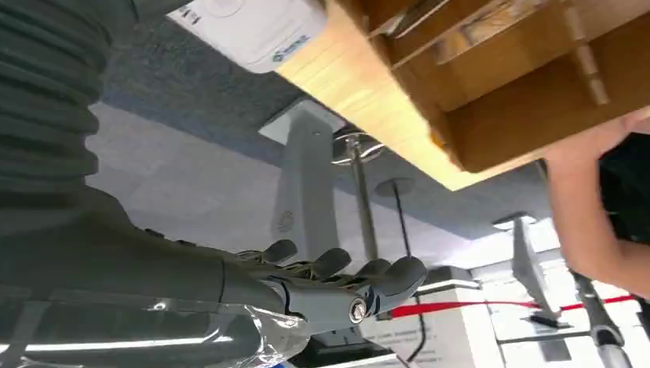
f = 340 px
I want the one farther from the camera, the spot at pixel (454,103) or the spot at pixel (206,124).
spot at pixel (206,124)
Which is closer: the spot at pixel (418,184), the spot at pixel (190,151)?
spot at pixel (190,151)
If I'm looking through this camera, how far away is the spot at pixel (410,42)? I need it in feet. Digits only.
0.7
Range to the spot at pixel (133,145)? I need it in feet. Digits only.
5.1
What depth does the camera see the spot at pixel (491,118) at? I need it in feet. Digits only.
0.9
